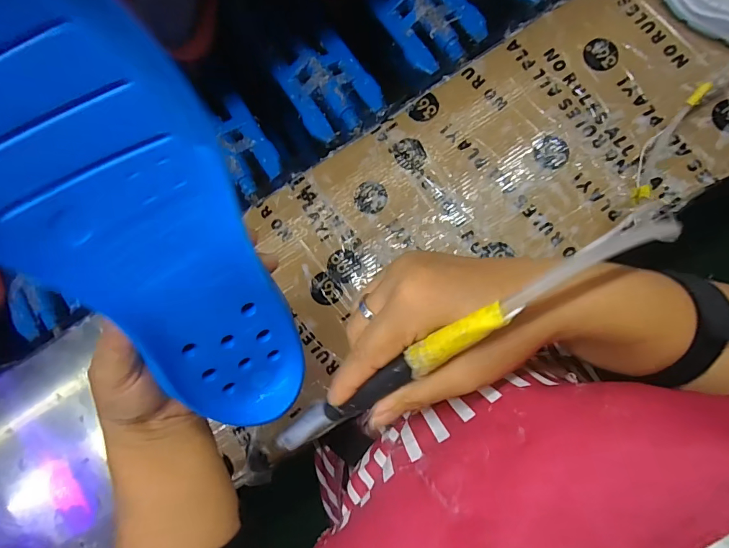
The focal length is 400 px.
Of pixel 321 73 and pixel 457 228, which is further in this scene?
pixel 321 73

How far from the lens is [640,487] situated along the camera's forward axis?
14.0 centimetres

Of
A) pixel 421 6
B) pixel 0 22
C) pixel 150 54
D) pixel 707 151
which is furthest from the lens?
pixel 421 6

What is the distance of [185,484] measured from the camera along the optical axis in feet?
0.826

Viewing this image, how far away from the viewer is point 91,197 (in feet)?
0.565

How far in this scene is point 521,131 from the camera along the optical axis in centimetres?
40.2

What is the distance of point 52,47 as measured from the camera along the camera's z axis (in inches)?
5.52

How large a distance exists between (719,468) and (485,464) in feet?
0.258

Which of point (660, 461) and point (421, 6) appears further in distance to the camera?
point (421, 6)

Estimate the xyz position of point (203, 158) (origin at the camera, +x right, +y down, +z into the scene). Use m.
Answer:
(-0.075, -0.053, 0.187)

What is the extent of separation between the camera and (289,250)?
41.5 centimetres

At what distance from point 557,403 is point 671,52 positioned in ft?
1.338

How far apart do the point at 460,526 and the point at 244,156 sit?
1.423ft

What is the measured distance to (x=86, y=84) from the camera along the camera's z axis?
153mm

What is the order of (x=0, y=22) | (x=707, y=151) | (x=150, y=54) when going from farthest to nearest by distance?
(x=707, y=151), (x=150, y=54), (x=0, y=22)

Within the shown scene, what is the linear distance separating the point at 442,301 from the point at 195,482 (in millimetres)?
201

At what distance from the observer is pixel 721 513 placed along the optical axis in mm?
126

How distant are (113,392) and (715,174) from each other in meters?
0.520

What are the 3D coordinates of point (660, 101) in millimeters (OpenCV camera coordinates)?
(287, -167, 392)

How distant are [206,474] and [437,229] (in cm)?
28.4

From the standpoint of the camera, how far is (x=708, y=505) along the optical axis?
0.422 ft

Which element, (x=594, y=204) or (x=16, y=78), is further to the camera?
(x=594, y=204)

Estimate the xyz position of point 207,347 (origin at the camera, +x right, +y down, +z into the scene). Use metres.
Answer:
(-0.091, 0.043, 0.235)
